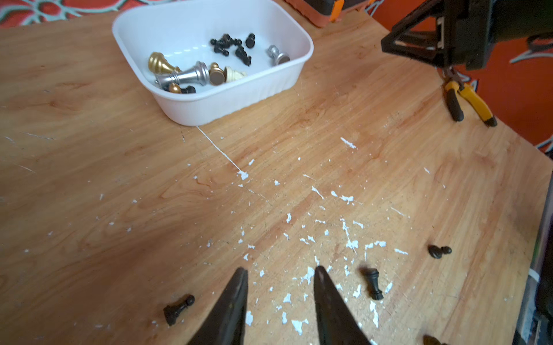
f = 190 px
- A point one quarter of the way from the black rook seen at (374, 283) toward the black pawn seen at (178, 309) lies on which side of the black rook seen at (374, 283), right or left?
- left
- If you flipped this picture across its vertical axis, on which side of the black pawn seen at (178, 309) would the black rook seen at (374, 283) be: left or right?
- left
